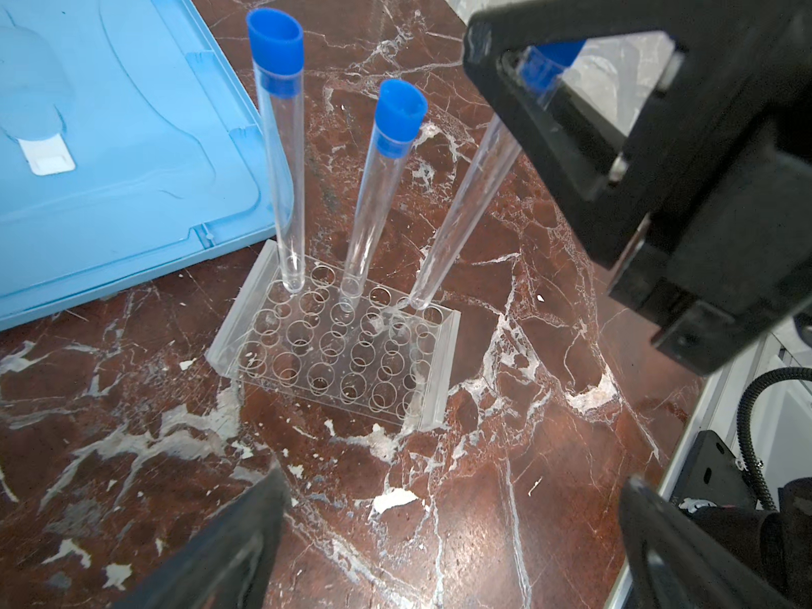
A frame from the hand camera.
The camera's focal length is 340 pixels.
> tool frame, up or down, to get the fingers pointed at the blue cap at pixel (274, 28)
up
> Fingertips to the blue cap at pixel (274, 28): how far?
14.0 centimeters
